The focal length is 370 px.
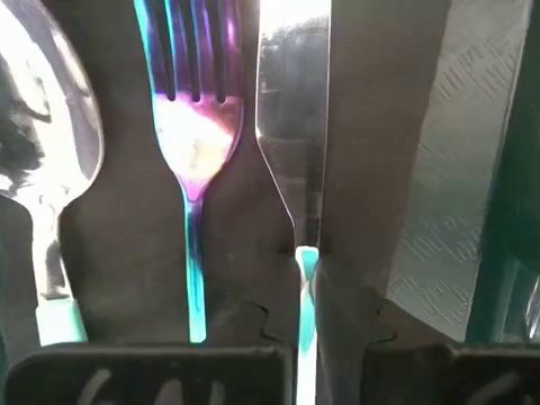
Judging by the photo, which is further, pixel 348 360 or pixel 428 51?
pixel 428 51

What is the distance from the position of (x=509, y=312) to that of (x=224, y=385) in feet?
0.347

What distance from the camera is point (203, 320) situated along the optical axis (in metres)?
0.114

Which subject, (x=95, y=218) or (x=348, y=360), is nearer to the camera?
(x=348, y=360)

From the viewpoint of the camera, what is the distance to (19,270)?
0.382ft

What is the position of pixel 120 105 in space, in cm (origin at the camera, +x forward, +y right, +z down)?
(9.9, -4.1, -2.7)

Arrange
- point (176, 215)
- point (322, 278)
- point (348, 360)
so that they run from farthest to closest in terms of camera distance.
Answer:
point (176, 215) > point (322, 278) > point (348, 360)

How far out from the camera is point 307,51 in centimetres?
9.2

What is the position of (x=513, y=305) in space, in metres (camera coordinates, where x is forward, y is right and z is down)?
(0.107, 0.072, 0.031)

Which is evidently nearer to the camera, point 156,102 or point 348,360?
point 348,360

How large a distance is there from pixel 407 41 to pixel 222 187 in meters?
0.061

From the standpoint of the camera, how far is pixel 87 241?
11.1 cm

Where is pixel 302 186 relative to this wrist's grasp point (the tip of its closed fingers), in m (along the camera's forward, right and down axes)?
(-0.007, -0.002, -0.024)

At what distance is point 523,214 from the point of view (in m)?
0.099

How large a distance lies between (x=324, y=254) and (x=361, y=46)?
5.6 cm

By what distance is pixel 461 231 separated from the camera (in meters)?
0.102

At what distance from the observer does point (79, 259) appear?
113 millimetres

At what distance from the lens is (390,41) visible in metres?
0.090

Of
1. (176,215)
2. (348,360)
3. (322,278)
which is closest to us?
(348,360)

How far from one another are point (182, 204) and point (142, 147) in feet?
0.063

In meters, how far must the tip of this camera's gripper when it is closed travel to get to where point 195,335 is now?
0.042

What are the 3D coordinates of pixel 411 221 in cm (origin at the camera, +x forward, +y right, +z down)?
(10.3, 4.0, 0.5)

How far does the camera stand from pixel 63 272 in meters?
0.112

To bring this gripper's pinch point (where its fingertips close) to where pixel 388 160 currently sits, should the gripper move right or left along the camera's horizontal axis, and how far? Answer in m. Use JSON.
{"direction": "right", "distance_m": 0.021}

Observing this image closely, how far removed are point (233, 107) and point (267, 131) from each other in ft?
0.036

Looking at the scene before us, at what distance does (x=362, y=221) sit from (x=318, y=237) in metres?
0.013

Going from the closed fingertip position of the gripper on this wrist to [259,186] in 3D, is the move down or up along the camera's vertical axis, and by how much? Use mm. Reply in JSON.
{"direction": "up", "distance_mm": 24}
